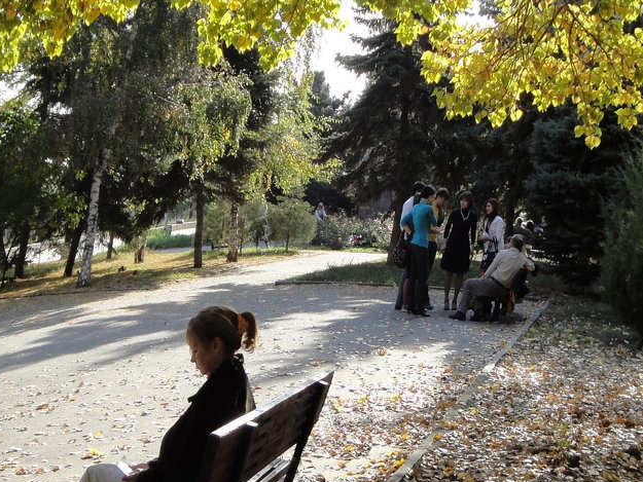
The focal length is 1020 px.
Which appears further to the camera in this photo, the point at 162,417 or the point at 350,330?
the point at 350,330

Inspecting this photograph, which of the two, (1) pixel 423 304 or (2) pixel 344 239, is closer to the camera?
(1) pixel 423 304

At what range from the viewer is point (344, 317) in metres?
16.9

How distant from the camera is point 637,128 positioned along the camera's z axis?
67.6 ft

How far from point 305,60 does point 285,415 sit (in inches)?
882

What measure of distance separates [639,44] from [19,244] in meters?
18.5

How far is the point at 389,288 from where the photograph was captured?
22386 millimetres

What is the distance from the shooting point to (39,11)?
870cm

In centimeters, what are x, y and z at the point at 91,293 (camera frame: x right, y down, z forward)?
(-541, 123, 2376)

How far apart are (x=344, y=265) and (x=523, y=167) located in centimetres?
544

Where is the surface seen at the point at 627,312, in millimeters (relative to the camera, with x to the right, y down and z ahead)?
(4594, 1086, 15285)

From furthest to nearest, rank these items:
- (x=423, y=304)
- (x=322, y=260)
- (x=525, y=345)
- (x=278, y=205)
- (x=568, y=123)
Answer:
1. (x=278, y=205)
2. (x=322, y=260)
3. (x=568, y=123)
4. (x=423, y=304)
5. (x=525, y=345)

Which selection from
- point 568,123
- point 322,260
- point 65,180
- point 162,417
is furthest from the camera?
point 322,260

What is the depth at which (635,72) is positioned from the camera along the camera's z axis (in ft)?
38.7

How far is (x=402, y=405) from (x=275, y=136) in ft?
67.0

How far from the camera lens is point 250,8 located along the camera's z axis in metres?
9.44

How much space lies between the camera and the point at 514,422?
9478mm

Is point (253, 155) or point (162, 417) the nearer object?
point (162, 417)

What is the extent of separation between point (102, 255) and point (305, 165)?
1881 centimetres

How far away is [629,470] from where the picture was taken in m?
8.35

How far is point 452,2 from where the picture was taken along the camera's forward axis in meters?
11.2

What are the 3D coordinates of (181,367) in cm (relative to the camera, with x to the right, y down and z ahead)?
(-169, 153, 1222)

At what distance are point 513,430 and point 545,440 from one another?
0.37 meters
